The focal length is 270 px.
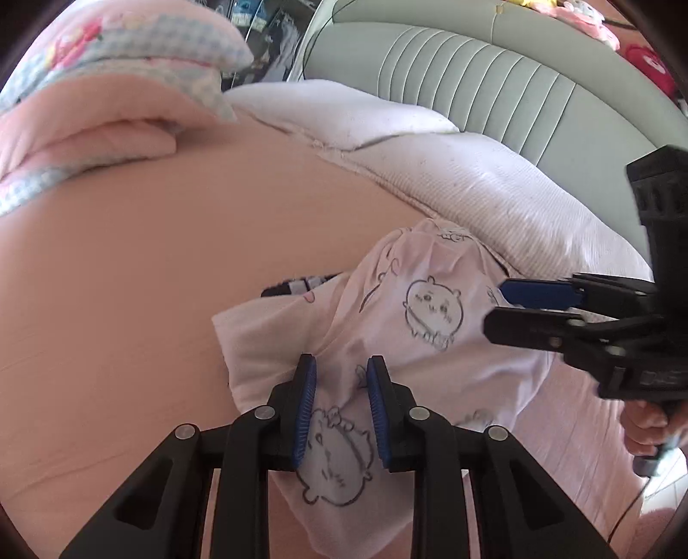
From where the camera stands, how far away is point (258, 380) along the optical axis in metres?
0.106

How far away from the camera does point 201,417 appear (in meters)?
0.095

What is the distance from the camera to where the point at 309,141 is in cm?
33.8

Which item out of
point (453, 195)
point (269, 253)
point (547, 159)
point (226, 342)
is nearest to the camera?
point (226, 342)

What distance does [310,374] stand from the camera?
0.100 m

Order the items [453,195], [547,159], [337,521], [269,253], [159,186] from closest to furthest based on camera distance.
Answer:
[337,521]
[269,253]
[159,186]
[453,195]
[547,159]

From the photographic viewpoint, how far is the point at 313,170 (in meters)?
0.285

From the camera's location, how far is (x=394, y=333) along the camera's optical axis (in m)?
0.124

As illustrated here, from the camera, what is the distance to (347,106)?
0.402m

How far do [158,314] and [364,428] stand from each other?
0.121 meters

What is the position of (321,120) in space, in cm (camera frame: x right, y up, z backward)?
(-3.0, 27.0, -35.4)

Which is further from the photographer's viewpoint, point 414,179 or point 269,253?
point 414,179

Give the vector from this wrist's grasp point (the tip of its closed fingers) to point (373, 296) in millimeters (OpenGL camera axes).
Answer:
(16, 33, -2)

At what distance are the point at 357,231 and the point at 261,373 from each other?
145 millimetres

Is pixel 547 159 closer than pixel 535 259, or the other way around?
pixel 535 259

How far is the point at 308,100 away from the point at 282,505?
0.585 meters

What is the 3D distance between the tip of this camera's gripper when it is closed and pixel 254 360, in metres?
0.043

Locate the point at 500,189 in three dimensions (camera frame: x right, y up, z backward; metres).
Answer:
(0.199, 0.129, -0.271)

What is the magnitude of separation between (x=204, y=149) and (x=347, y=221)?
239 mm

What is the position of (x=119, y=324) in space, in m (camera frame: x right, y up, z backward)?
(-0.124, -0.018, -0.110)

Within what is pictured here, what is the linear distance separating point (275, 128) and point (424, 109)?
1.028 feet

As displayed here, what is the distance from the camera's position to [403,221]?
0.244m

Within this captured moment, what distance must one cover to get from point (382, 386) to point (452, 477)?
1.79 inches

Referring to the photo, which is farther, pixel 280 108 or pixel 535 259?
pixel 280 108

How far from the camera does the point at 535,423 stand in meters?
0.116

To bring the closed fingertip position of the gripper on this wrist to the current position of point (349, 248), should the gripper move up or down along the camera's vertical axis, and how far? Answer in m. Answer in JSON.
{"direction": "up", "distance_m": 0.067}

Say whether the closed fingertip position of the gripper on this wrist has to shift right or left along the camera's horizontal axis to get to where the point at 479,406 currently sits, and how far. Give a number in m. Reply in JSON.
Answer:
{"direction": "right", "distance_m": 0.062}
